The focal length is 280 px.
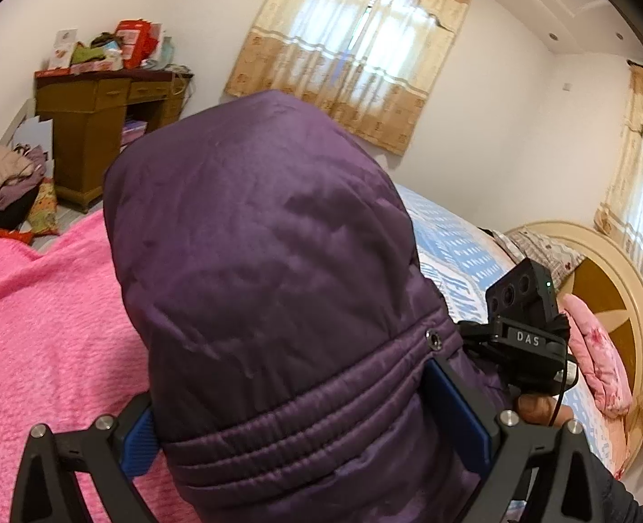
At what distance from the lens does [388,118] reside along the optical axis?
189.4 cm

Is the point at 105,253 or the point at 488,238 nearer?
the point at 105,253

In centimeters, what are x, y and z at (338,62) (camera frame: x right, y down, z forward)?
(14.9, -147.2, 165.1)

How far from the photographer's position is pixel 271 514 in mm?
60

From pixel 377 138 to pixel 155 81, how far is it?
5.398 ft

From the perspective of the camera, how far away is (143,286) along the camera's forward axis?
0.241 feet

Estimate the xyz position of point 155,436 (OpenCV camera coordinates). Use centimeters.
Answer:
(-5.6, 5.9, 6.8)

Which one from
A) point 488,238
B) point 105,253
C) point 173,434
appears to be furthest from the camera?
point 488,238

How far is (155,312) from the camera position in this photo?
0.225 ft

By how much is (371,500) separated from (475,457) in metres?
0.039

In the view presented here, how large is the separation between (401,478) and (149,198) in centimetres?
13.7

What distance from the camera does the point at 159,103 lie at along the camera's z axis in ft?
4.693

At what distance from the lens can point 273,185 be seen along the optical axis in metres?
0.084

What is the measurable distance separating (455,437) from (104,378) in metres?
0.203

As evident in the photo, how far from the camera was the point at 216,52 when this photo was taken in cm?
156.3

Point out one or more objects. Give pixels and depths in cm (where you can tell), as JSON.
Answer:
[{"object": "desk", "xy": [86, 123]}, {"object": "jacket", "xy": [267, 290], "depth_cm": 7.4}, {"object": "bed", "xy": [19, 335]}]

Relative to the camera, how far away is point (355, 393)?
79mm

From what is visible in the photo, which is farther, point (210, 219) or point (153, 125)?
point (153, 125)
